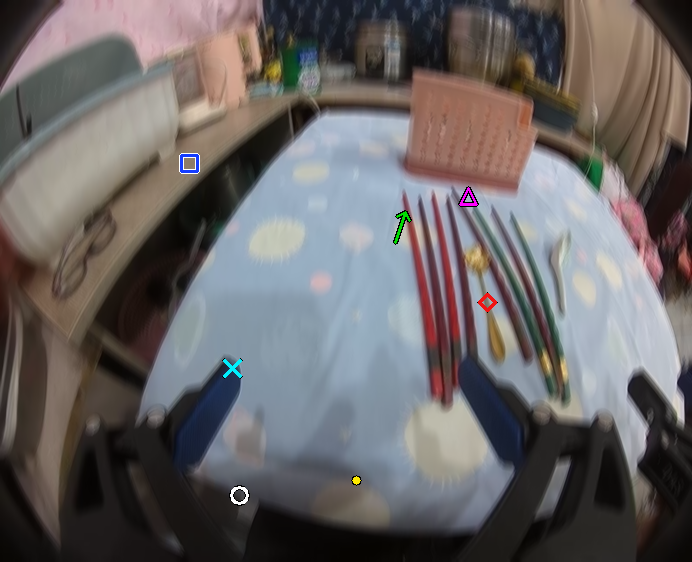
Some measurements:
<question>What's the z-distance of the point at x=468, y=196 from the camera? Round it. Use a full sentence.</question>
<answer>Seen from the camera, the point at x=468, y=196 lies at a depth of 32 centimetres.</answer>
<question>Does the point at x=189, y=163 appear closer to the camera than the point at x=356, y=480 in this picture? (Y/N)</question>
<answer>N</answer>
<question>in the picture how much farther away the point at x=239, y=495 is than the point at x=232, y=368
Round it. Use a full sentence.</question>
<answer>How much farther the point at x=239, y=495 is than the point at x=232, y=368 from the camera: 2 centimetres.</answer>
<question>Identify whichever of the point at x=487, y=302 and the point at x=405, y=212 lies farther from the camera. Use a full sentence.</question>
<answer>Out of the point at x=487, y=302 and the point at x=405, y=212, the one further from the camera is the point at x=405, y=212.</answer>
